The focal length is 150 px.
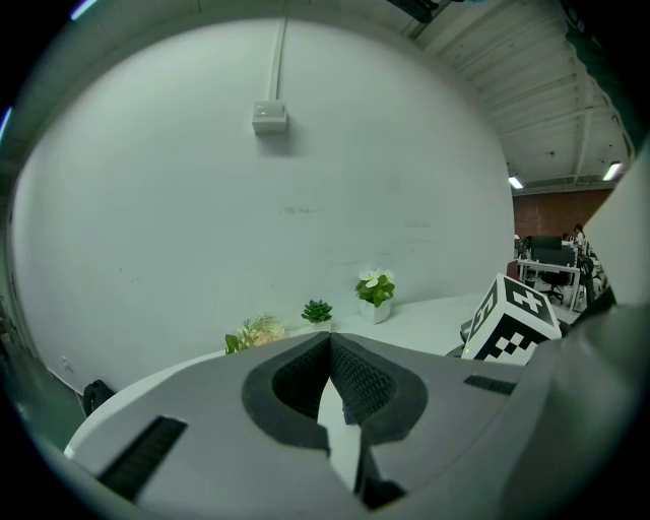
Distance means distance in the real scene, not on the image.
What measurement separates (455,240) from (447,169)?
31.6cm

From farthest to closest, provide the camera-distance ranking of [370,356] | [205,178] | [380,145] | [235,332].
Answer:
1. [380,145]
2. [235,332]
3. [205,178]
4. [370,356]

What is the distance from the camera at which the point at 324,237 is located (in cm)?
40.2

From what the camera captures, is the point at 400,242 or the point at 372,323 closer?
the point at 372,323

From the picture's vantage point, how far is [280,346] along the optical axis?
86 mm

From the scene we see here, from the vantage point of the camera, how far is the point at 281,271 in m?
0.380

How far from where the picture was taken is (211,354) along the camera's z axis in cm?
27.6

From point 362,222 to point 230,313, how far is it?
440mm

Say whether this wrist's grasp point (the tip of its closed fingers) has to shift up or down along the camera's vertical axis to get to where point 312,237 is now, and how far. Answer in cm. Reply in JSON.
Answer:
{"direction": "up", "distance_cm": 10.7}

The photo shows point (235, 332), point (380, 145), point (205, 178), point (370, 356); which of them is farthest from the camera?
point (380, 145)

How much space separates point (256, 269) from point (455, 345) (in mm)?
500

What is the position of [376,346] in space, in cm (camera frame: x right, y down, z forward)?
(3.1, 5.6, 8.6)

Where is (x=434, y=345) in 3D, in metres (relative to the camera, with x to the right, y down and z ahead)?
(0.236, 0.194, 0.270)

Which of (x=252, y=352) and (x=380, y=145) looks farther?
(x=380, y=145)

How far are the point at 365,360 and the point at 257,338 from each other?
0.227 meters

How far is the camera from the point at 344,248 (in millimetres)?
421

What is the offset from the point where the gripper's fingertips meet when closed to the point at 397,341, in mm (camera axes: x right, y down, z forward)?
(153, 140, 198)

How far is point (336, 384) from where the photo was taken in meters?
0.088

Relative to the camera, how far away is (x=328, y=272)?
415 millimetres

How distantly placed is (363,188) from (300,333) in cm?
43.9

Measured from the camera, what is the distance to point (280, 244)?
37.4cm

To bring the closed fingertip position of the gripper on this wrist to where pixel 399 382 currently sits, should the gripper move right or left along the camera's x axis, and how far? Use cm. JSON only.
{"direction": "right", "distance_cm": 2.2}

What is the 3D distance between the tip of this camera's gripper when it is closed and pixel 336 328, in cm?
31.1

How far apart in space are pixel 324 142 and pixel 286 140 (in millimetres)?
104

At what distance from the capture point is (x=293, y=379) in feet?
0.220

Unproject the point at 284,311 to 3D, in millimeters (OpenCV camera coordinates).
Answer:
(-113, 144, 390)

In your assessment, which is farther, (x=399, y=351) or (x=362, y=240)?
(x=362, y=240)
